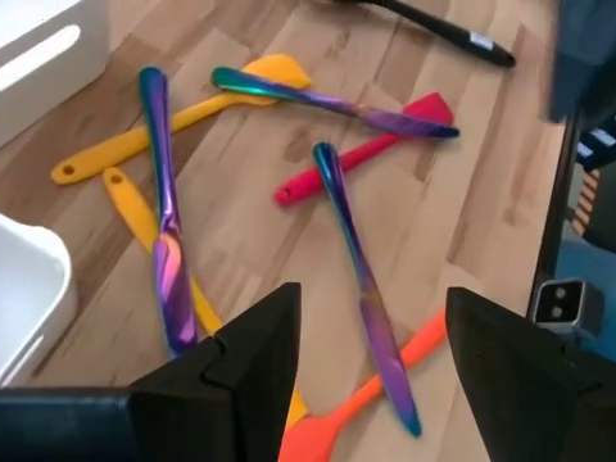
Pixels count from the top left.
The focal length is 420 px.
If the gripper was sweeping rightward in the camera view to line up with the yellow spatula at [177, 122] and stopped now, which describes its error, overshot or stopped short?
overshot
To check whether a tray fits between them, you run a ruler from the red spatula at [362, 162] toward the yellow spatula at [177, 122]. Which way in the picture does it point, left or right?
left
